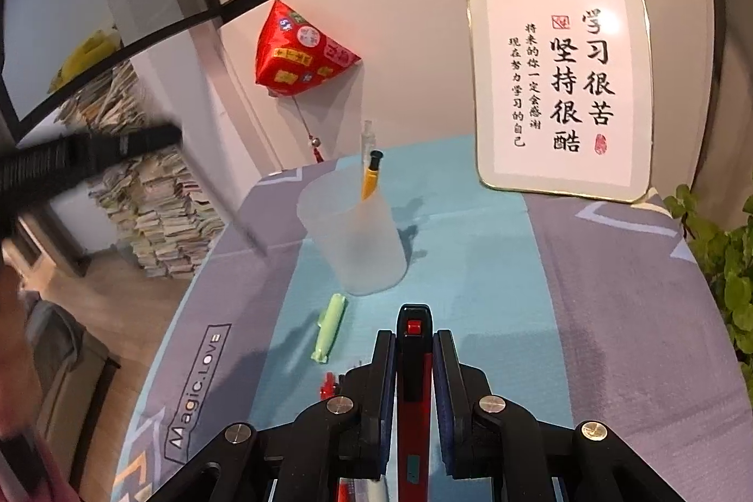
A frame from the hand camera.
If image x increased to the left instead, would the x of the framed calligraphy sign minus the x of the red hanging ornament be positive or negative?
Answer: negative
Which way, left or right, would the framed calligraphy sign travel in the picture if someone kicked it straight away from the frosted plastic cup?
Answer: right
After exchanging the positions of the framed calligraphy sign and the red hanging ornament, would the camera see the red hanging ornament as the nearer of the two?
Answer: yes
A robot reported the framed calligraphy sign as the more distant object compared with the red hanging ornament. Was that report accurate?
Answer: no
